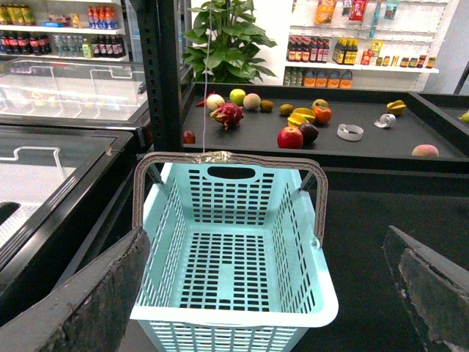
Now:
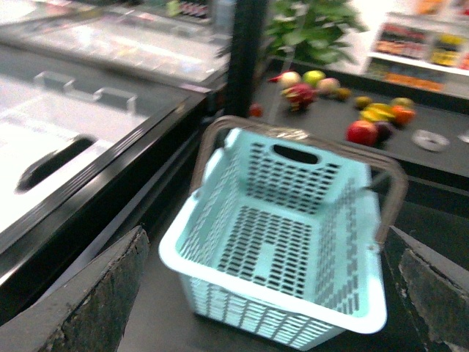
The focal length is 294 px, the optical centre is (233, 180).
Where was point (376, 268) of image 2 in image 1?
[322, 262]
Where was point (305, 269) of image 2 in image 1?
[266, 279]
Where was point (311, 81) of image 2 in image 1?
[235, 99]
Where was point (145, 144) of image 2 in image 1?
[78, 195]
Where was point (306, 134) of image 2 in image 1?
[228, 155]
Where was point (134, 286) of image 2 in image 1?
on the gripper
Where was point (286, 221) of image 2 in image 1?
[238, 238]
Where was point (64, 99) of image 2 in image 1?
out of view
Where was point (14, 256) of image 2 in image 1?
out of view
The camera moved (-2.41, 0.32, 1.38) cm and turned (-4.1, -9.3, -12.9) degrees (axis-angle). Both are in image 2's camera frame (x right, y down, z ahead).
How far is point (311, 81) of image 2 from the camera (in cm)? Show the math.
In image 1: (235, 99)
Lens distortion: small
With the camera's turn undone = (235, 99) rotated by (4.1, 9.3, 12.9) degrees = (305, 82)
Parallax in x = 305 − 311 = -6 px, too small to triangulate
Estimated depth ≈ 141.3 cm
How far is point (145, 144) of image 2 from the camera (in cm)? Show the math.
In image 1: (78, 195)
Lens distortion: small
With the camera's turn undone = (78, 195) rotated by (4.1, 9.3, 12.9) degrees = (137, 146)
Parallax in x = 137 − 145 = -8 px, too small to triangulate
Estimated depth ≈ 62.7 cm
